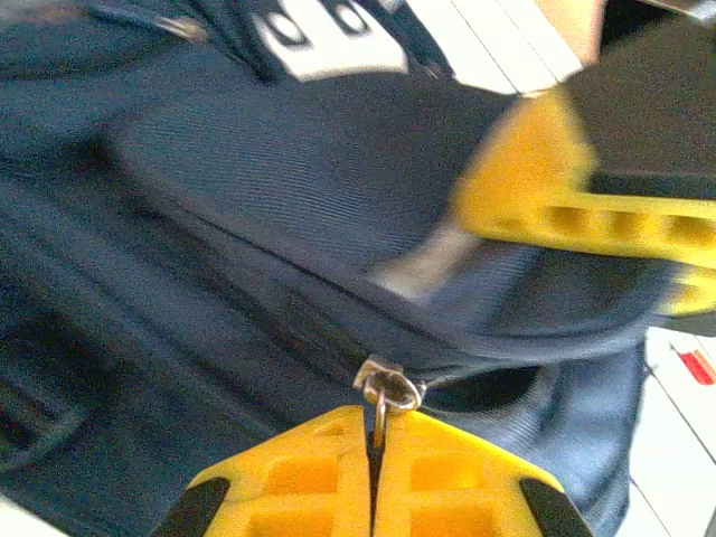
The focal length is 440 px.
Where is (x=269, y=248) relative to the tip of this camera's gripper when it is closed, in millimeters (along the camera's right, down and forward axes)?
(-23, -40, 18)

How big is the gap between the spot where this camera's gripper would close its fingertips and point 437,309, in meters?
0.03

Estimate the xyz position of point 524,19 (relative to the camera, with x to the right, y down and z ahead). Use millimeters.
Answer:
(223, -334, 582)

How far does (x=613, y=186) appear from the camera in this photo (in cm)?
8.8

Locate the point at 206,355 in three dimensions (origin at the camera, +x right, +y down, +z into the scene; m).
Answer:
(-0.046, 0.026, 0.135)

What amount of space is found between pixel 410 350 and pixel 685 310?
7.1 cm

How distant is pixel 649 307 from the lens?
90 mm

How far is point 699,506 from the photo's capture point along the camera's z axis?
0.34m

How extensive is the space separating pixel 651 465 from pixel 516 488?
0.36 m

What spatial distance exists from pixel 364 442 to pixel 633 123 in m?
0.08

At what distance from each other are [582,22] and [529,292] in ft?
2.33

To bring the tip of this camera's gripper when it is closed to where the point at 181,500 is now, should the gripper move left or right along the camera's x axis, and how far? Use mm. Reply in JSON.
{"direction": "left", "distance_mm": 25}

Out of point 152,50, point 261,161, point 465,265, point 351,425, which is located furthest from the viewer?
point 152,50

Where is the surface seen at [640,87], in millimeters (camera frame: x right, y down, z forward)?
(63, -41, 97)

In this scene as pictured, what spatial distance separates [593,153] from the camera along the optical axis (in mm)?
92

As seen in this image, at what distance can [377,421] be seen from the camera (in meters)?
0.08

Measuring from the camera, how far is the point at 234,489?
6.1 centimetres

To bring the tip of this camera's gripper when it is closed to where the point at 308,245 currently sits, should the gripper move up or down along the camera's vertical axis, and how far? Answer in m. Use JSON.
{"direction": "up", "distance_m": 0.041}

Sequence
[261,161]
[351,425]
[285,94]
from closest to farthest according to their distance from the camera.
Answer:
[351,425]
[261,161]
[285,94]

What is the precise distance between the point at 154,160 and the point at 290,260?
0.05m

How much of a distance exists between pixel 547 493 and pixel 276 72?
214mm

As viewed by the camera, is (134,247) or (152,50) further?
(152,50)

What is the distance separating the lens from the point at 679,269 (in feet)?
0.31

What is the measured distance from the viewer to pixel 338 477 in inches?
2.60

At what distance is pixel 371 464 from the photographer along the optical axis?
69mm

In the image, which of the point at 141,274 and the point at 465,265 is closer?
the point at 465,265

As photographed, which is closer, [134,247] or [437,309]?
[437,309]
